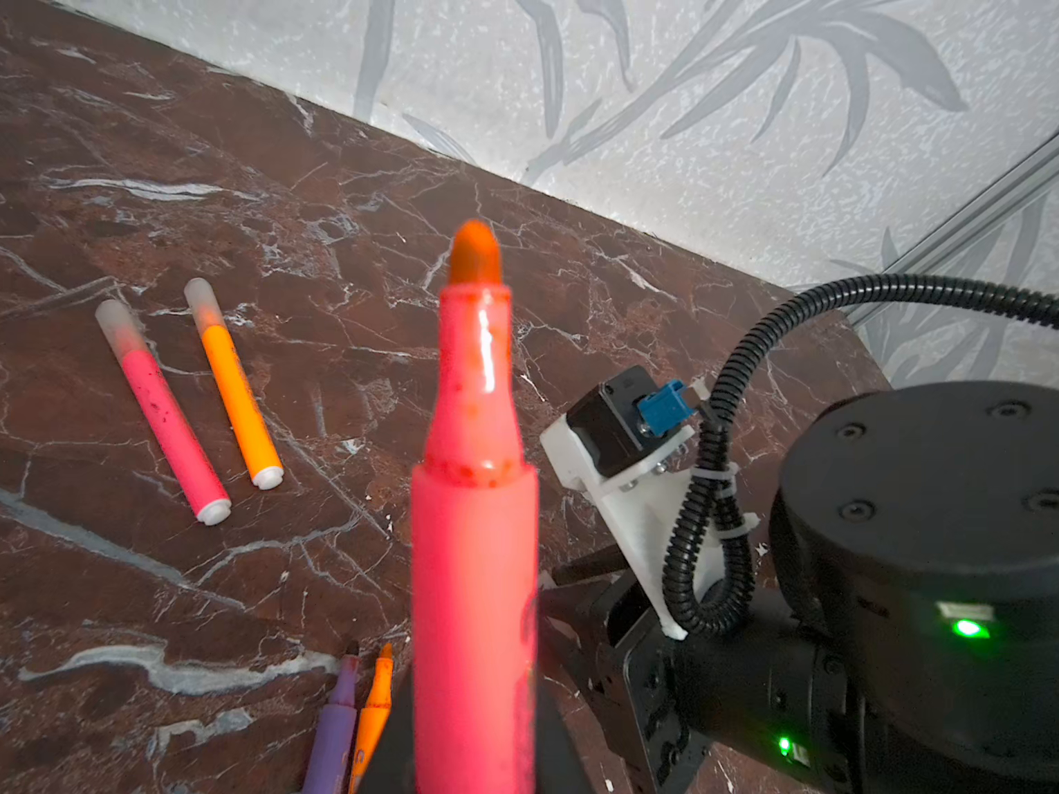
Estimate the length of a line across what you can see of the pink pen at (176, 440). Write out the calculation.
Physical span ≈ 13.4 cm
Edge pixels: (104, 301), (219, 521)
Span in pixels = √((219 - 104)² + (521 - 301)²) = 248 px
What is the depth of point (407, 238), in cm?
40.8
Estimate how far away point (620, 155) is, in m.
0.568
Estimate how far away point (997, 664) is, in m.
0.086
